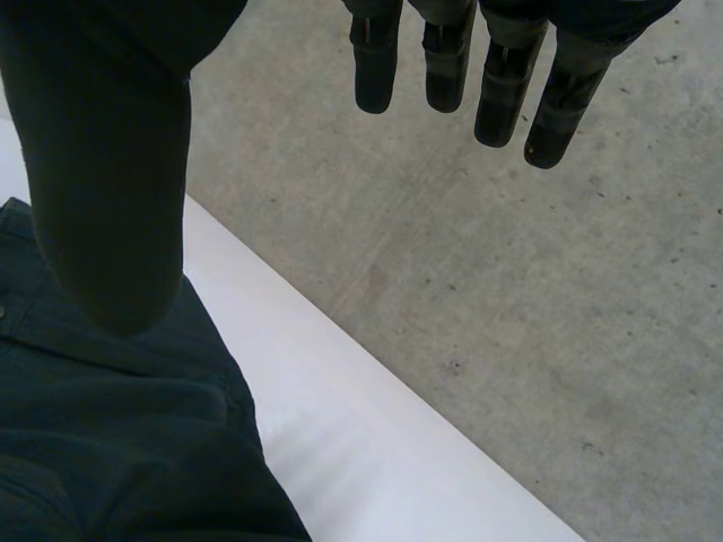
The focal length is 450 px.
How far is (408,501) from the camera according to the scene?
0.452 m

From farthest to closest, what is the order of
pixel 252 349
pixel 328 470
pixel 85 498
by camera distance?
pixel 252 349, pixel 328 470, pixel 85 498

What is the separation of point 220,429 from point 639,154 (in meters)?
0.595

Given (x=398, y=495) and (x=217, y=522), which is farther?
(x=398, y=495)

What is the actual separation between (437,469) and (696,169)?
19.37 inches

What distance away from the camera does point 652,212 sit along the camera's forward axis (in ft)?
1.871

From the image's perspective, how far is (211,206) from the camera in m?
0.853

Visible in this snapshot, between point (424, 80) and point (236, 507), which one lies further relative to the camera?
point (424, 80)

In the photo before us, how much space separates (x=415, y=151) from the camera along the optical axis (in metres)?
0.694

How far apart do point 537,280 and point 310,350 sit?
0.336 metres

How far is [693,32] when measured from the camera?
1.804ft

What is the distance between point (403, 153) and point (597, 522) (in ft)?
1.954

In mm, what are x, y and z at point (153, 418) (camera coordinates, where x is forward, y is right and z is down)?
(279, -129, 95)

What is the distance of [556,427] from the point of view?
621 millimetres

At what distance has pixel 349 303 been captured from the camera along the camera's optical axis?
0.743m

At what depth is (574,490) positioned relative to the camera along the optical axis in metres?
0.613

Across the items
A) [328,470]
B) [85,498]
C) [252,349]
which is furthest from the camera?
[252,349]

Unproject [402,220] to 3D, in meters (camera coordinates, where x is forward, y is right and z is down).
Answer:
(0.703, 0.071, -0.073)

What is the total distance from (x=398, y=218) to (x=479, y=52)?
27.1cm

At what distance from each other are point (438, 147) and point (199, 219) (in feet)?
1.440

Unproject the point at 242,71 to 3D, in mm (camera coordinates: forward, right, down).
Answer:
(819, -213, -362)

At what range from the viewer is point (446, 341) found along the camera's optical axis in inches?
26.79

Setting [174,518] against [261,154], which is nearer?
[174,518]
